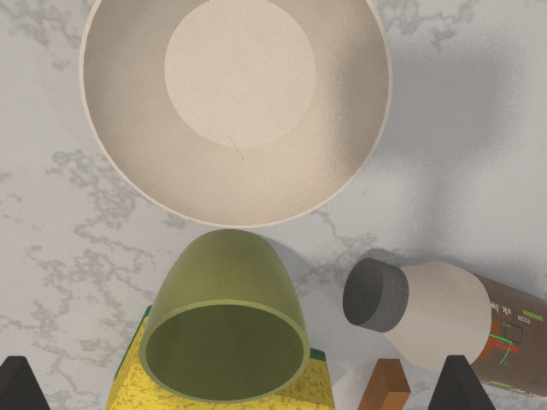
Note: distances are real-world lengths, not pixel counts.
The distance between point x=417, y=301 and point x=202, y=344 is 0.099 m.
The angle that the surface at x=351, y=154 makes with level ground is 65 deg.
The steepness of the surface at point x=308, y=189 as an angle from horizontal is 63 deg.
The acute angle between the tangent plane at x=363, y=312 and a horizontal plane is 90 deg.
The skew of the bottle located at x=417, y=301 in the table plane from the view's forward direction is 59 deg.
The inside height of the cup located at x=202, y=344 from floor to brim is 0.047 m.
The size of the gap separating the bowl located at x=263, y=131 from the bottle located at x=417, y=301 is 0.049 m.
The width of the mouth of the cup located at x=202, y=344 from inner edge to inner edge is 0.061 m.
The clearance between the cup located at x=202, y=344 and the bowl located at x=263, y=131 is 0.018 m.
